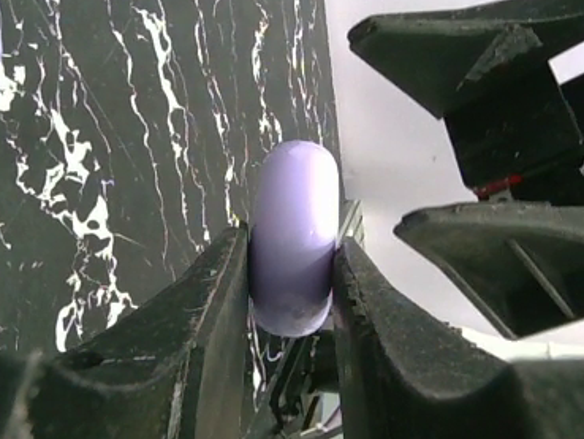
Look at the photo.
Would the purple case at pixel 295,209 be farther from the viewpoint than the marbled table at pixel 121,132? Reply YES or NO.
NO
At what distance from the camera does point 144,290 appear, in centimetres?
34.9
If you measured straight from point 86,332 to the marbled table at pixel 121,132 with a ruler, what would you get, in centimetres?
10.1
How far from the purple case at pixel 295,209 is point 151,384, in centimetres?
8.0
Using depth, how far is point 374,10 from point 356,94, in centimetres?
10.6
Estimate how far from the lens point 151,384 is. Answer in centimetres.
6.2
